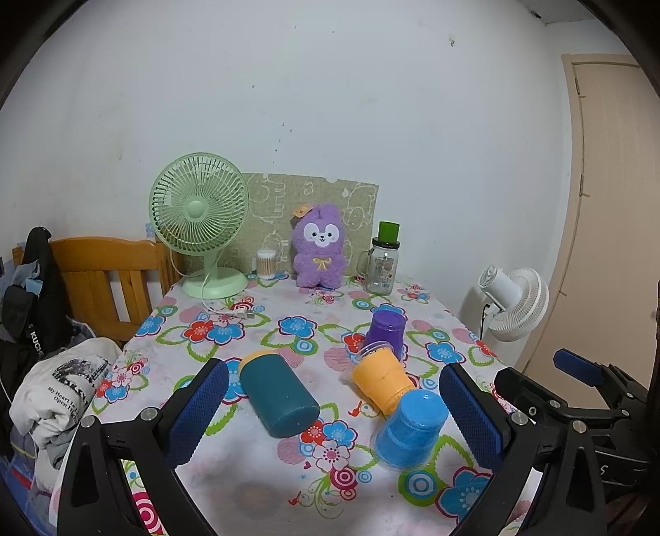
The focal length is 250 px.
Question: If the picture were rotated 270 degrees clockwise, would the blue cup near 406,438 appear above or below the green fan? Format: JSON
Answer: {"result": "above"}

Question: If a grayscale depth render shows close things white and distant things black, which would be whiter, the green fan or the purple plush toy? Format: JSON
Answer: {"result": "the green fan"}

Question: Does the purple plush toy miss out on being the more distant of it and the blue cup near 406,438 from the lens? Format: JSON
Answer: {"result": "no"}

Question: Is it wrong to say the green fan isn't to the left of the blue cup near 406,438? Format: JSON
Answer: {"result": "yes"}

